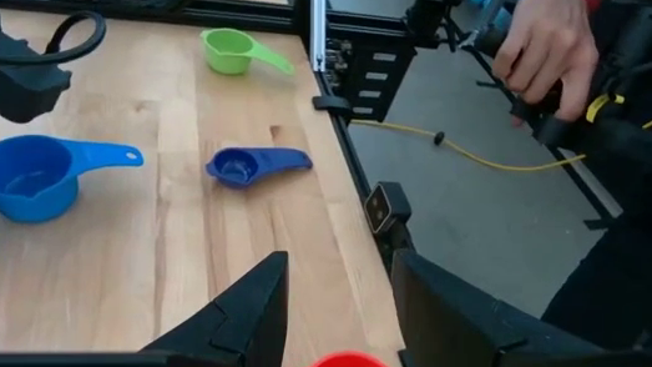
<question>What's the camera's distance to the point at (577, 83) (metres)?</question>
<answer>around 0.345m</answer>
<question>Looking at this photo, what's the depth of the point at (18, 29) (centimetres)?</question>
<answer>around 55.1cm</answer>
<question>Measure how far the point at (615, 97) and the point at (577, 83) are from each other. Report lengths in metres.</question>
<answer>around 0.030m</answer>
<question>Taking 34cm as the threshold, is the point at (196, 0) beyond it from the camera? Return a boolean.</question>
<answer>true</answer>
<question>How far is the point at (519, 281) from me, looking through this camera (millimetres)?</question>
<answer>around 1569mm</answer>
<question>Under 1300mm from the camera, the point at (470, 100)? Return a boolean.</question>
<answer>false</answer>
